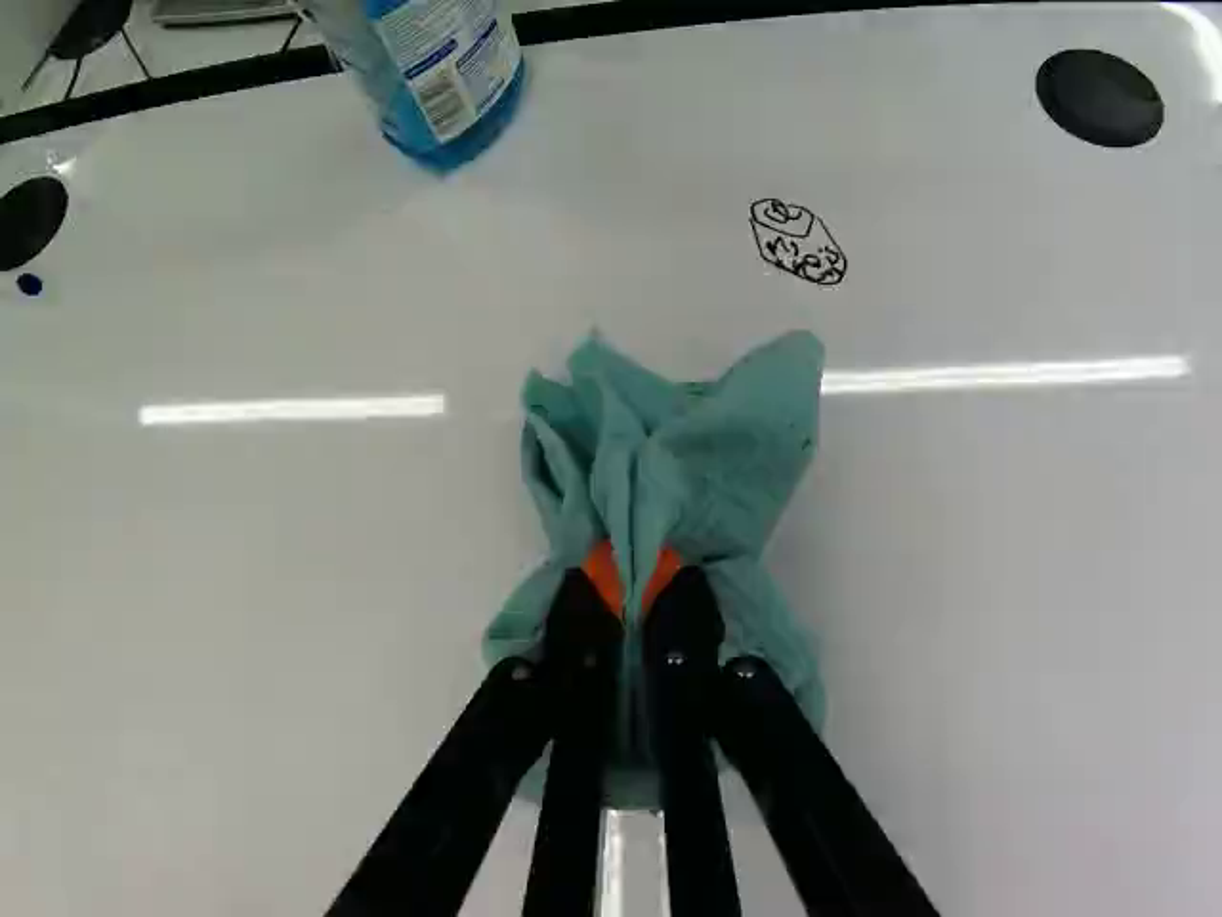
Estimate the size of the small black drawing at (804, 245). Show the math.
Actual size: about 7.0 cm
Opposite edges: (749, 217), (846, 266)
Apparent size = sqrt((846 - 749)^2 + (266 - 217)^2) = 109 px
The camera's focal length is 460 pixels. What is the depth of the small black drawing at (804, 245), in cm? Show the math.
Distance from the camera = focal length * actual size / apparent size = 460 * 7.0 / 109 = 29.5 cm
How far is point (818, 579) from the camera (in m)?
0.247
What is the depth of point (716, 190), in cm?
30.6
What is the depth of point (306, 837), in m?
0.233
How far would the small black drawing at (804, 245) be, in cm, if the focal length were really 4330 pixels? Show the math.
Distance from the camera = focal length * actual size / apparent size = 4330 * 7.0 / 109 = 278.1 cm
